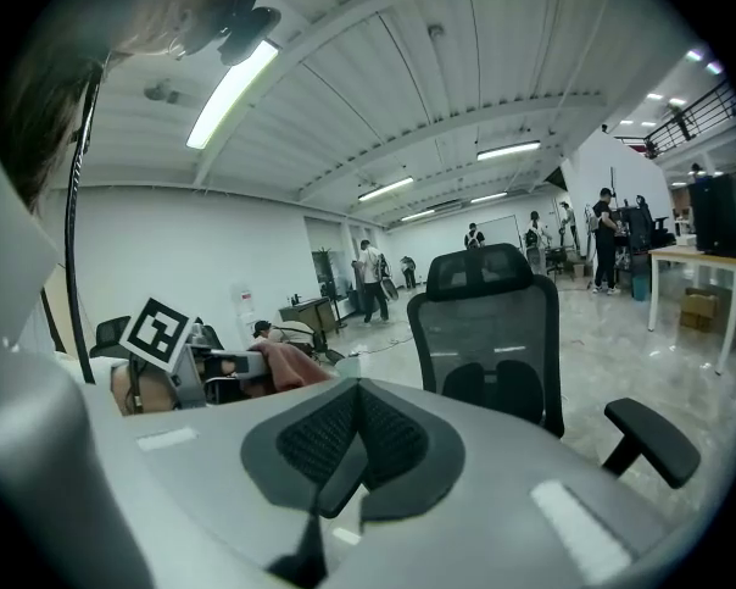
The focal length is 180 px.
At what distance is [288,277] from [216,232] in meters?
1.48

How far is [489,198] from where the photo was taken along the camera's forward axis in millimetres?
4328

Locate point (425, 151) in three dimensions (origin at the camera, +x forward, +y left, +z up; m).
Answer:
(2.836, -1.100, 2.650)

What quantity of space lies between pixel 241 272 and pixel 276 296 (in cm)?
72.4

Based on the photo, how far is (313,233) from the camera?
414.4 centimetres

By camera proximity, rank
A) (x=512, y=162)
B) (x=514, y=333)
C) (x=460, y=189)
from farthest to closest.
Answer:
(x=460, y=189)
(x=512, y=162)
(x=514, y=333)

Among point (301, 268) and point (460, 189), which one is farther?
point (460, 189)

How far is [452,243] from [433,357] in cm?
514.1

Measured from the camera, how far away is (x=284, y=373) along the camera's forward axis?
209 mm

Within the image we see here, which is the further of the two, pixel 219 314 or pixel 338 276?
pixel 338 276

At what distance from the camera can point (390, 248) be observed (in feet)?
17.70

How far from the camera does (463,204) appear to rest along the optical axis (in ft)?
15.15

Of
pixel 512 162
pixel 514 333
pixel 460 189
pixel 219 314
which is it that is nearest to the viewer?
pixel 514 333

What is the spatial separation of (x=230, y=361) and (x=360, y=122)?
9.527 ft

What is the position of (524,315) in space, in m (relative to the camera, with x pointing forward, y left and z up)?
(0.506, -0.517, -0.071)

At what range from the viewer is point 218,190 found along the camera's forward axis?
2.09 metres

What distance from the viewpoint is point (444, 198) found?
4774 mm

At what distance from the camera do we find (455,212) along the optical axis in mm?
4768

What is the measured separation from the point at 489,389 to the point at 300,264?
372.1 centimetres

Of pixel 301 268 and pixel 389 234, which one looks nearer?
pixel 301 268

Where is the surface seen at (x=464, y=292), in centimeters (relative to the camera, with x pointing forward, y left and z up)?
(60.7, -34.0, 0.7)

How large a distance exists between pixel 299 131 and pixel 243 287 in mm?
2378

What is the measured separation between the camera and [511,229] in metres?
4.12
